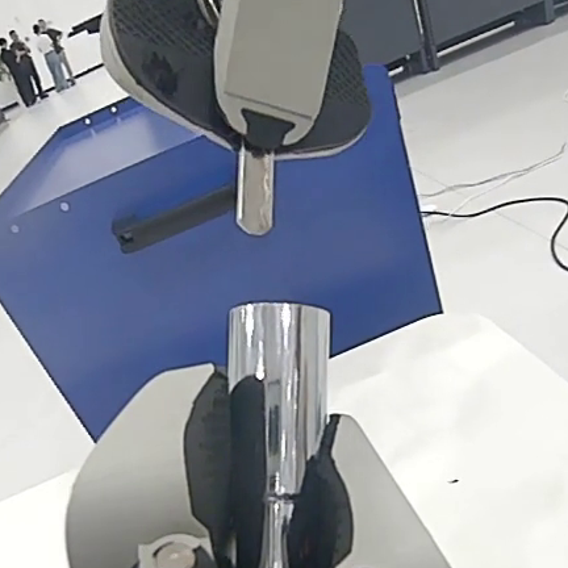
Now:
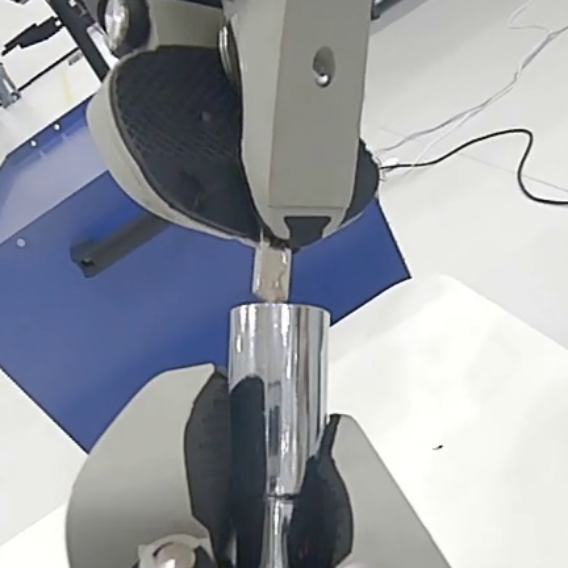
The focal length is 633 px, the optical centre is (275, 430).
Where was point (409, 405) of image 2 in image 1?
[428, 435]
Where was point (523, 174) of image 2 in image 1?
[557, 242]
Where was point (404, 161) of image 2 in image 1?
[442, 209]
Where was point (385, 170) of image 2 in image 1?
[425, 212]
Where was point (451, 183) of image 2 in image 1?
[486, 238]
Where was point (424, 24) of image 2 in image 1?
[481, 83]
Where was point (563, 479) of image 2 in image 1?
out of view
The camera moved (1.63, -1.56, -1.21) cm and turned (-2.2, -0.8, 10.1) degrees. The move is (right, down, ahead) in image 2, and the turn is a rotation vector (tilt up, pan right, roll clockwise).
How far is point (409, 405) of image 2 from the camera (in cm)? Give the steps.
In image 1: (428, 435)
Lens distortion: small
Without the rotation = (428, 435) rotated by (2.2, 0.8, -10.1) degrees = (434, 383)
Parallax in x = 434 - 409 = 25 px
Pixels from centre = 434 - 275 = 159 px
Depth = (focal length * move right - pixels from centre * move ahead) / parallax = (633 * 1.63 - 159 * (-1.21)) / 25 = (1031.79 - (-192.39)) / 25 = 1224.18 / 25 = 49.0 cm
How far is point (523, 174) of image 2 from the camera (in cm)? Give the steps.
In image 1: (557, 242)
Lens distortion: small
Without the rotation = (557, 242) rotated by (2.2, 0.8, -10.1) degrees = (531, 166)
Parallax in x = 531 - 523 = 8 px, too small to triangulate
Estimated depth: about 185.0 cm
